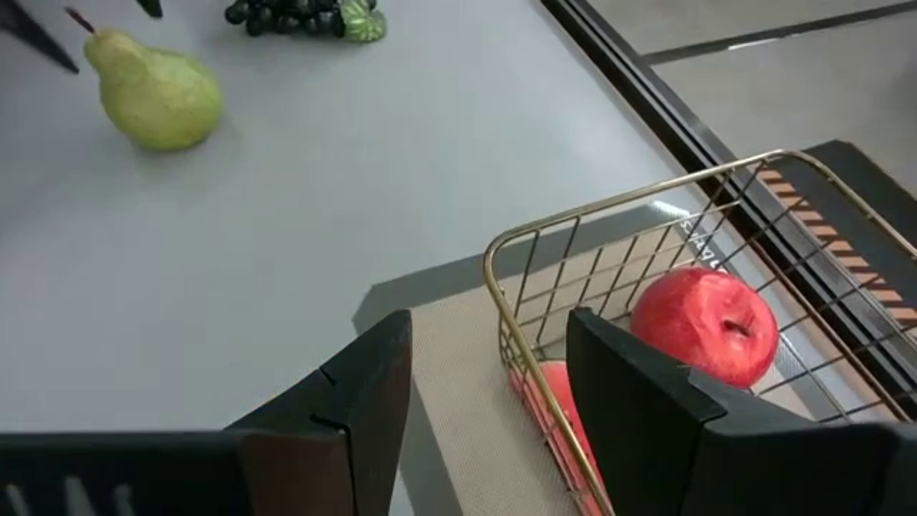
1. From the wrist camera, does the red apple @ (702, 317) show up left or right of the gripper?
right
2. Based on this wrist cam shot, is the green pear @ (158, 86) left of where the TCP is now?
yes
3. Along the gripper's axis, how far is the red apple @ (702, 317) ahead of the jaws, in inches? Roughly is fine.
roughly 5 inches
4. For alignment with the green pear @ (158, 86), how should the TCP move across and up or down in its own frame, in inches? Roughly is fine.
left: 9 inches and up: 2 inches
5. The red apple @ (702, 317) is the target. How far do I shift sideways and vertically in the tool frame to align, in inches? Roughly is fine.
right: 5 inches and down: 3 inches
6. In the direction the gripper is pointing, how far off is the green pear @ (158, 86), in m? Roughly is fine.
roughly 0.26 meters
